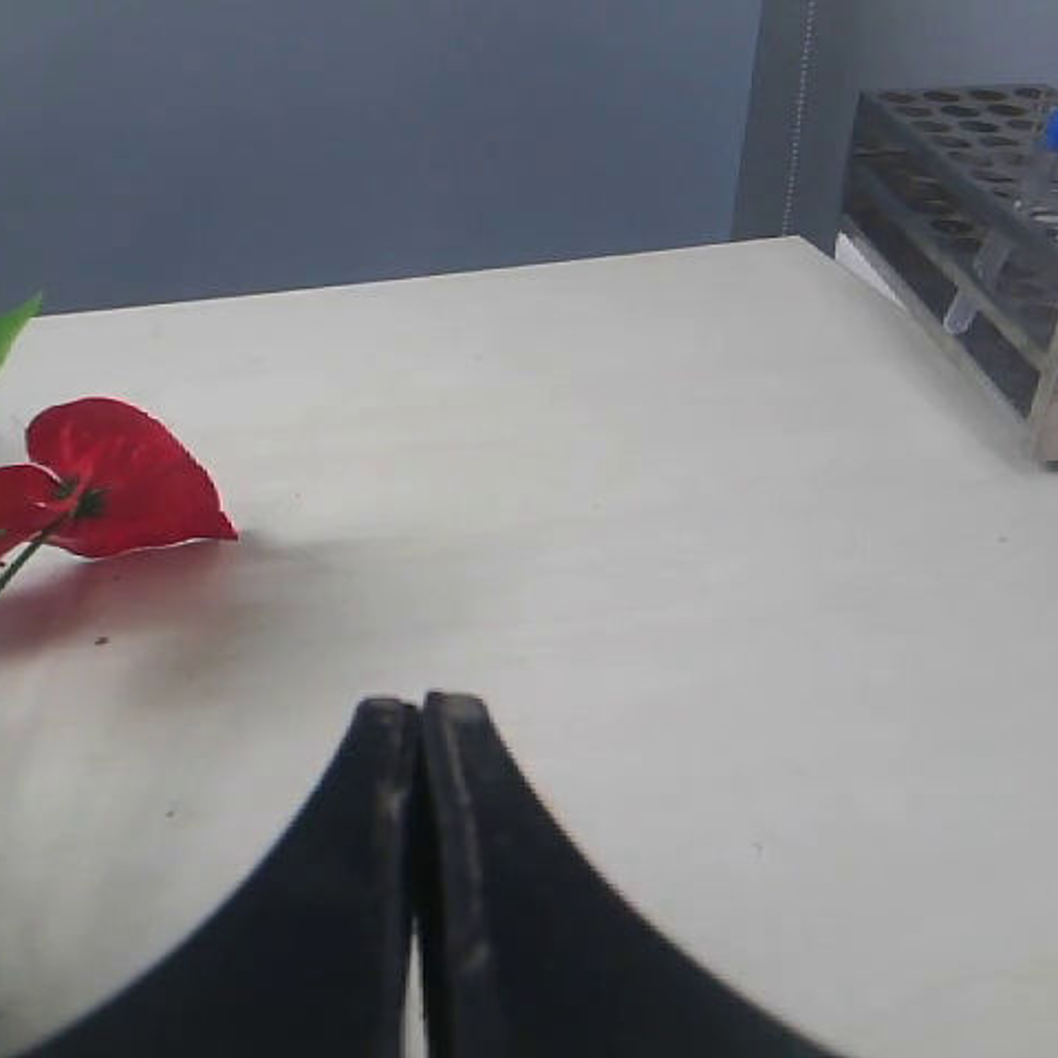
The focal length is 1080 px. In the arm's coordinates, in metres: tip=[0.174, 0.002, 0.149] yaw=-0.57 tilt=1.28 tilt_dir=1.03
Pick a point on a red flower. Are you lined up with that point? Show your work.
Red flower: pixel (111, 472)
Spot straight below the gripper: below the picture
Gap right in the picture ≈ -0.122 m
Gap up in the picture ≈ 0.244 m
Picture right, in the arm's axes = (cos(yaw), sin(yaw)) = (cos(-0.57), sin(-0.57)) = (0.842, -0.540)
Picture up, in the arm's axes = (-sin(yaw), cos(yaw)) = (0.540, 0.842)
Move = gap right × picture right + gap up × picture up = -0.122 × (0.842, -0.540) + 0.244 × (0.540, 0.842) = (0.029, 0.271) m
New position = tip + move = (0.174, 0.002) + (0.029, 0.271) = (0.203, 0.273) m
Length of the move = √(0.029² + 0.271²) = 0.273 m
Lined up (within 0.02 m)? 0.273 ≥ 0.02, so no
